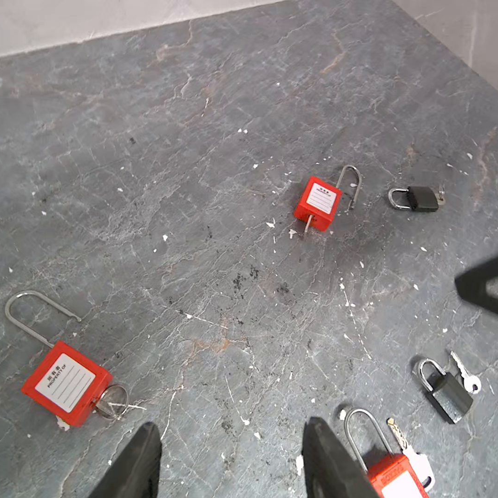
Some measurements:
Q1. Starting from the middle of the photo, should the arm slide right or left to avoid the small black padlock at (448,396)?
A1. Left.

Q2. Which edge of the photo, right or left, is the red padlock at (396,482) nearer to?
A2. Right.

